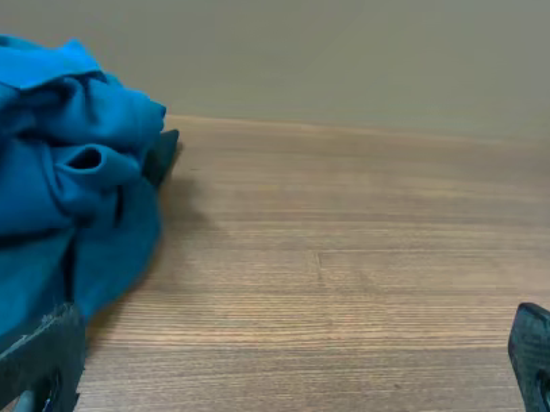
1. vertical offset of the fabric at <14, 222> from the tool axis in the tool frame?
Down 0.065 m
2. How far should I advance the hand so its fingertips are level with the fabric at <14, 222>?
0.140 m
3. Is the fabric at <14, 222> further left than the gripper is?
Yes
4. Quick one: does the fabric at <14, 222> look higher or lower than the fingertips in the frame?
Higher
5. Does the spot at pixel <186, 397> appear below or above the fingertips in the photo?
Below
